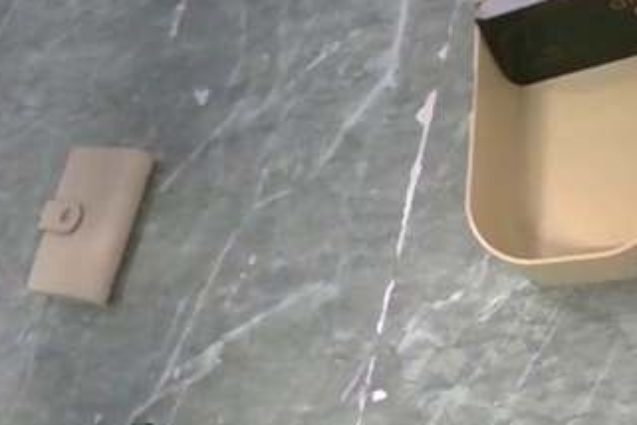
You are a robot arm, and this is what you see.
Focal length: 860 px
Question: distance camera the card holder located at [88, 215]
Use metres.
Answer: It's roughly 0.570 metres from the lens.

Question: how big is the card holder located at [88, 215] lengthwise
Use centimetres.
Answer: Maybe 10.6 centimetres.

